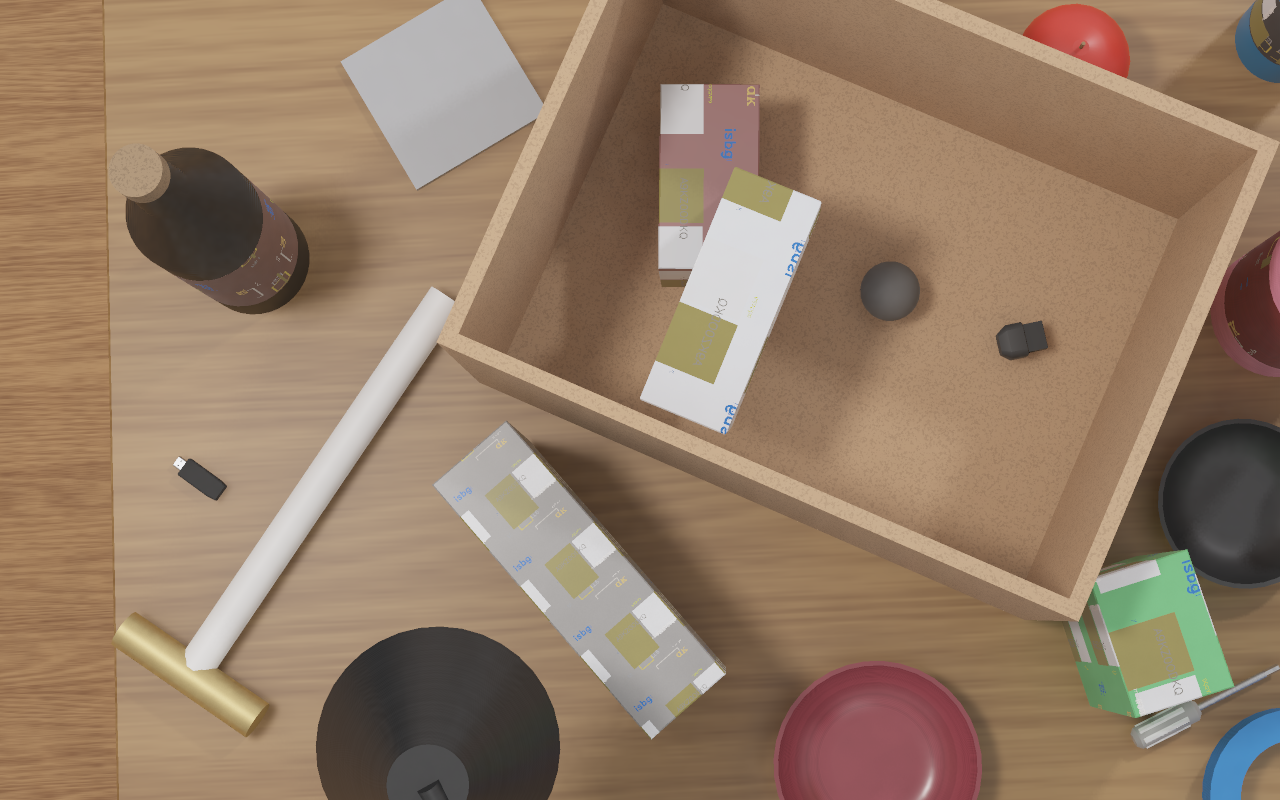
How far does the screwdriver at (1185, 714) sit from the ball at (890, 291)?

0.34 m

Camera distance of the screwdriver at (1185, 714)?

1.40 m

Please estimate how far the tile at (443, 88) lies from the box at (1147, 637).

0.60 m

Please report the distance between the lens and the ball at (890, 291).

1.41 m

Measure how much further back the tile at (443, 88) is relative to the box at (1147, 637).

0.21 m

What distance is pixel (806, 510) from the camera at?

1.29 m

What's the depth to pixel (109, 738)?

2.18 m

Pixel (841, 174) — depth?

1.46 m

